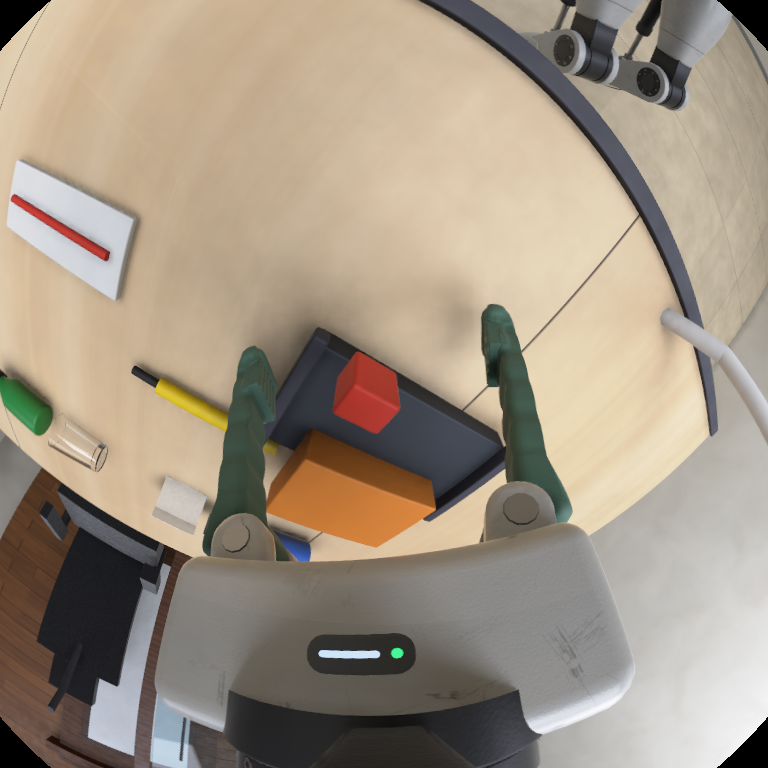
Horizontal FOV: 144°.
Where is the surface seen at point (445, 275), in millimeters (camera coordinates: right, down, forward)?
(39, -69, 184)

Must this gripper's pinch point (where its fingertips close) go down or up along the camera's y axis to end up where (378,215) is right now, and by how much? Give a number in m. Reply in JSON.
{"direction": "up", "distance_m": 0.077}

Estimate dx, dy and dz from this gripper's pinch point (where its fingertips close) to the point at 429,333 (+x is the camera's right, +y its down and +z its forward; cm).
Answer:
(3.7, -1.3, 3.2)

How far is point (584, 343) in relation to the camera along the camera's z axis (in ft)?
0.702

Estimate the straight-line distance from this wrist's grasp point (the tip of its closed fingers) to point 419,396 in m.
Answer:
0.059

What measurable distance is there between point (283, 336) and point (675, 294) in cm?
34.4

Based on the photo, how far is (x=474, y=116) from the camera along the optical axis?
124 mm

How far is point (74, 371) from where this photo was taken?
8.17 inches

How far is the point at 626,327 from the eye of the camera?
20.5 centimetres

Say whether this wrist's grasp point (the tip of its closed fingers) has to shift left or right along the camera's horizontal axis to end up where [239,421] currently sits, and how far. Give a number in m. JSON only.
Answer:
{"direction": "left", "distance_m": 0.056}

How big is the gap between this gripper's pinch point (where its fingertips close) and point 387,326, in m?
0.034

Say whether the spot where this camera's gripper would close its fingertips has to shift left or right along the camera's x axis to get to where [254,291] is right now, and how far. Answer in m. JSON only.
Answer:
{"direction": "left", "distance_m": 0.079}

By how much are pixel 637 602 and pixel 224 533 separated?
7.204 ft

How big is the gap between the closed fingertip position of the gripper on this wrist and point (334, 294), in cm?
4.6

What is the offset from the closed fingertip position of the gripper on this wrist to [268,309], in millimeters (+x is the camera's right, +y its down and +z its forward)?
(-71, -29, 17)

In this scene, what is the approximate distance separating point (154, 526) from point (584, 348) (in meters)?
0.655

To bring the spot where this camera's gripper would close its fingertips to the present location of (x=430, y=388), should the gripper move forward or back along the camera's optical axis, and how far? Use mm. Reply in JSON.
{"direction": "forward", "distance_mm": 59}

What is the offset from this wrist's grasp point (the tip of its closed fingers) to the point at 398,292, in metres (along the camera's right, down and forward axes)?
(0.015, -0.037, 0.014)

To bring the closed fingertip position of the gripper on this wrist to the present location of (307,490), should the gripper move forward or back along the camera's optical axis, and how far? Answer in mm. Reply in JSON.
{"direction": "forward", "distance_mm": 42}

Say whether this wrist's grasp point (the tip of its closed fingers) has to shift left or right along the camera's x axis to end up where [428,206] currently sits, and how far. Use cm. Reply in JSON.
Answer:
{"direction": "right", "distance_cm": 3.2}
